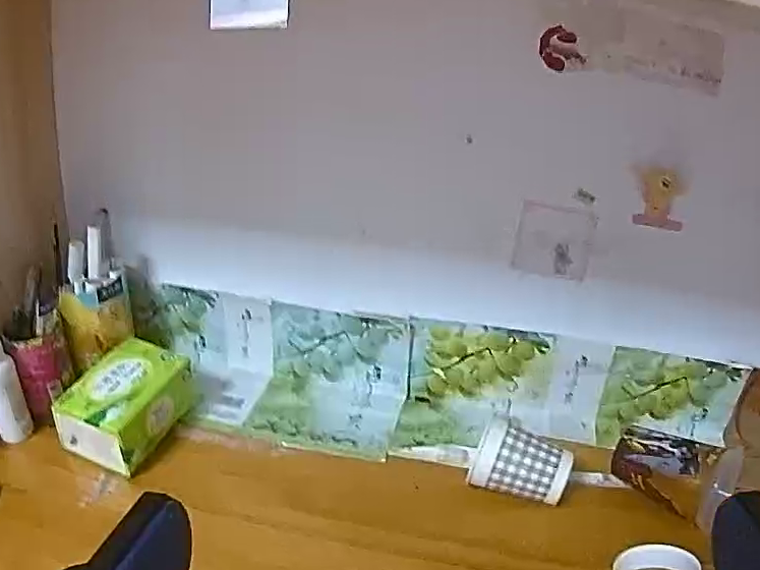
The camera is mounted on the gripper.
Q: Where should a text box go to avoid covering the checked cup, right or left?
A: left
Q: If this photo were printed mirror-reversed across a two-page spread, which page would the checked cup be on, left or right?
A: left
